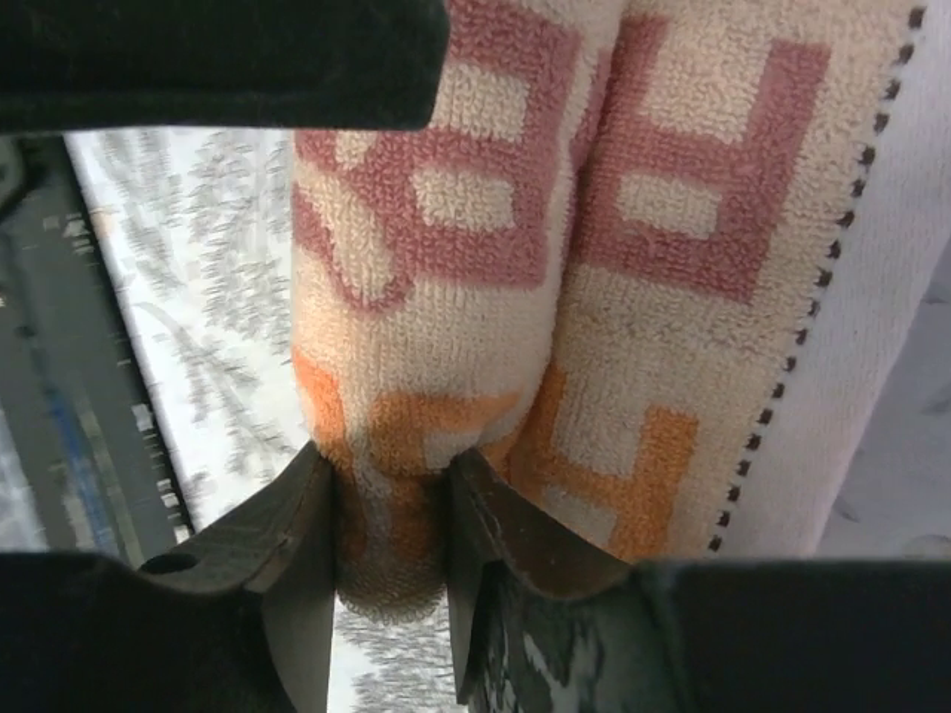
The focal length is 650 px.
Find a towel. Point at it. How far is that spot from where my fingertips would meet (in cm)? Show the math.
Where the fingertips would meet: at (393, 439), depth ≈ 14.9 cm
Towel: at (568, 253), depth ≈ 12.0 cm
Ahead = object depth - fingertip depth = 12.0 - 14.9 = -2.9 cm
Right of the fingertips ≈ 3.3 cm
Down from the fingertips ≈ -3.8 cm
Total distance = √(ahead² + right² + down²) = √((-2.9)² + 3.3² + (-3.8)²) = 5.8 cm
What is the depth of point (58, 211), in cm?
25.3
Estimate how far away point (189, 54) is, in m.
0.056
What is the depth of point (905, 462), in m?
0.115
